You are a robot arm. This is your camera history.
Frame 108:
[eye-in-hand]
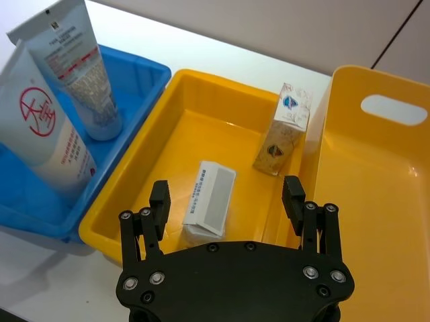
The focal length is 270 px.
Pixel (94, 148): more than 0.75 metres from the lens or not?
no
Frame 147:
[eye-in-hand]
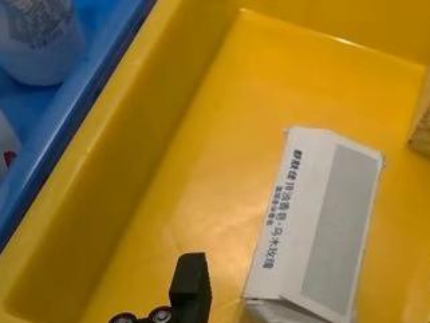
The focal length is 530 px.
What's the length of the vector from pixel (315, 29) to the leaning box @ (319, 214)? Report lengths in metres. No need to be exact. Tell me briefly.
Measured point to point, pixel (315, 29) and the leaning box @ (319, 214) are 0.19 metres apart.
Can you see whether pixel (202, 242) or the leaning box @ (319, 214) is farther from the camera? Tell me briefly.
For pixel (202, 242) versus the leaning box @ (319, 214), the deeper object is pixel (202, 242).
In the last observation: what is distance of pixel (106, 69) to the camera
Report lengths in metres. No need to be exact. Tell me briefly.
Relative to the camera, pixel (106, 69) sits at a depth of 0.23 metres.
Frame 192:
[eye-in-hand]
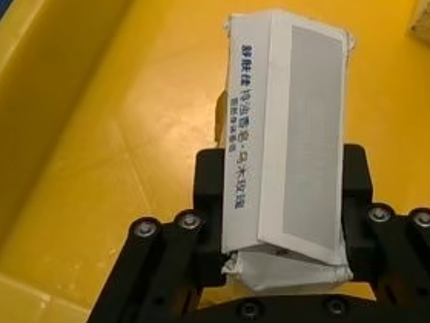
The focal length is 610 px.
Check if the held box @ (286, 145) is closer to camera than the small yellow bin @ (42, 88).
yes
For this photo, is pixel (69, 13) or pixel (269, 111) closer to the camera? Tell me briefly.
Between pixel (69, 13) and pixel (269, 111), the one that comes first in depth is pixel (269, 111).
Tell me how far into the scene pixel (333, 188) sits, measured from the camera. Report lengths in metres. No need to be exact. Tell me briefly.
Seen from the camera, pixel (333, 188) lies at a depth of 0.15 metres.
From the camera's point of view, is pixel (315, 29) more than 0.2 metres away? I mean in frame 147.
yes
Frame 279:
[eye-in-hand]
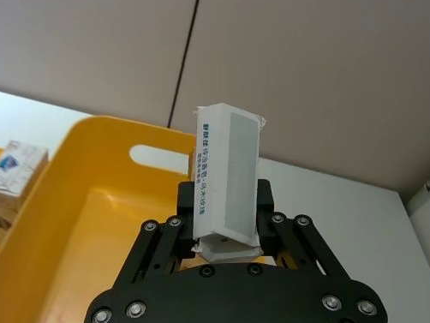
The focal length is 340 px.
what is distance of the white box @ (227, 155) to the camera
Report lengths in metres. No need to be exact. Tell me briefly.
The white box @ (227, 155) sits 0.15 metres from the camera.
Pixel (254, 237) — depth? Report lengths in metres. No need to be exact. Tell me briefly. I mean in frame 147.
The distance between the lens and pixel (254, 237) is 0.26 metres.
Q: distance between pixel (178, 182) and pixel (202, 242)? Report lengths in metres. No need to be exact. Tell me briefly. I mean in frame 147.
Taking depth into account, pixel (178, 182) and pixel (202, 242) are 0.03 metres apart.
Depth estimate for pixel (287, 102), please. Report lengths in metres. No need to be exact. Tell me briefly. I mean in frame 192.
The z-distance from the camera to pixel (287, 102) is 0.15 metres.
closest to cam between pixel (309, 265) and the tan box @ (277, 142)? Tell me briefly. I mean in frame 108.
Out of pixel (309, 265) and the tan box @ (277, 142), closest to the camera is pixel (309, 265).
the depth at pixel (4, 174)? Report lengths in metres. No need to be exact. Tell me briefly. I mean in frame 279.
Along the camera's viewing axis, pixel (4, 174) is 0.29 metres out.
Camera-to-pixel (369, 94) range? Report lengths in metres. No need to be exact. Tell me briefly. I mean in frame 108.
The depth of pixel (369, 94) is 0.33 metres.
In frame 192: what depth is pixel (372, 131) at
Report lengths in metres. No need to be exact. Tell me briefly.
The camera sees pixel (372, 131) at a depth of 0.25 metres.
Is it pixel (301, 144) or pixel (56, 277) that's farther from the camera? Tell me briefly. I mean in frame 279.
Of pixel (301, 144) and pixel (56, 277), the camera is farther from pixel (301, 144).
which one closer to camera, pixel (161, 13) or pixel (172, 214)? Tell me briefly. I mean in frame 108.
The nearer to the camera, of pixel (161, 13) and pixel (172, 214), is pixel (172, 214).
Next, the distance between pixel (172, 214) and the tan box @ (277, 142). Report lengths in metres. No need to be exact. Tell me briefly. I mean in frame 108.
Measured in 3D, the distance from pixel (172, 214) to the tan box @ (277, 142) is 0.14 metres.
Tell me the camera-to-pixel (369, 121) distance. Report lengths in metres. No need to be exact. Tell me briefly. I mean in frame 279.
The range from the camera to pixel (369, 121) is 0.48 metres.
